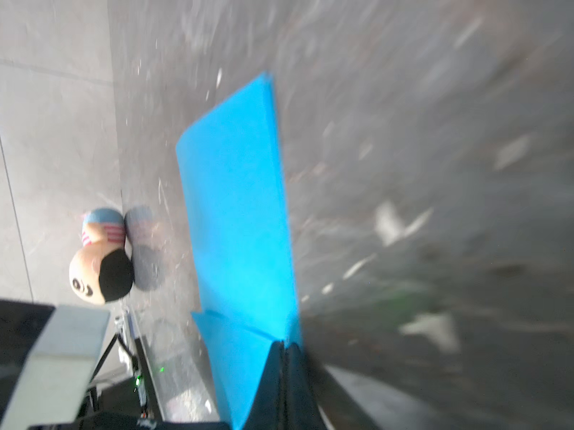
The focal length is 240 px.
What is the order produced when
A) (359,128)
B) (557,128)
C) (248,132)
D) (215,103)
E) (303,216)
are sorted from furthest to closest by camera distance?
1. (215,103)
2. (248,132)
3. (303,216)
4. (359,128)
5. (557,128)

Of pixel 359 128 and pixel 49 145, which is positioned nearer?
pixel 359 128

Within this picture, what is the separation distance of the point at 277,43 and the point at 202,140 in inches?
3.09

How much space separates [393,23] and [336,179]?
0.123 feet

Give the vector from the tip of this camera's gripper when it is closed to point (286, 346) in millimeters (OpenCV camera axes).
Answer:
(1, 1, 6)

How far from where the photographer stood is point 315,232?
0.270ft

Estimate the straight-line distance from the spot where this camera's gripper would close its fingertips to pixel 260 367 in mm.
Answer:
32

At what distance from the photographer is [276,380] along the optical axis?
0.072m

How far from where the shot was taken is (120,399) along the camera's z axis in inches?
15.50

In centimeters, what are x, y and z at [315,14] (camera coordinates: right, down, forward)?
(0.9, -5.8, 7.4)

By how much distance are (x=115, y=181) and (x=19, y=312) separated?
0.582 meters

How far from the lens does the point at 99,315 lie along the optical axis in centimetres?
11.1

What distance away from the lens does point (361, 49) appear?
6.3cm

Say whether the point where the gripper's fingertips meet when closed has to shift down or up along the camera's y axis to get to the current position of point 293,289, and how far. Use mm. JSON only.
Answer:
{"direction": "up", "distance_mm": 24}

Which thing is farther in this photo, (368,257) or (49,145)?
(49,145)

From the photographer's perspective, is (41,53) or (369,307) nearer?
(369,307)

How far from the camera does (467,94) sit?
47mm

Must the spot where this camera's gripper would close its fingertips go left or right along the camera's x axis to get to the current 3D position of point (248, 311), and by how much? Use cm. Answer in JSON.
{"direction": "left", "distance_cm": 1.9}

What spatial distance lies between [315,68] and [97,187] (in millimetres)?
658

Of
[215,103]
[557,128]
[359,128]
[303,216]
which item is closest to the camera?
[557,128]

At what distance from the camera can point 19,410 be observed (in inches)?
3.23

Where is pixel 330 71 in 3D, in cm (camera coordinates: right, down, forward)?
(1.3, -4.0, 7.2)

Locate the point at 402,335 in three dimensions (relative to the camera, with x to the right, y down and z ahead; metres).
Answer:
(0.030, 0.029, 0.062)

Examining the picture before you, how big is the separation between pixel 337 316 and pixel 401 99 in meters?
0.061

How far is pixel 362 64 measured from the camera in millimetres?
64

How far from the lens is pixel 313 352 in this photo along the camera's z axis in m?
0.088

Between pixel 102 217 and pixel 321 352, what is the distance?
1.755ft
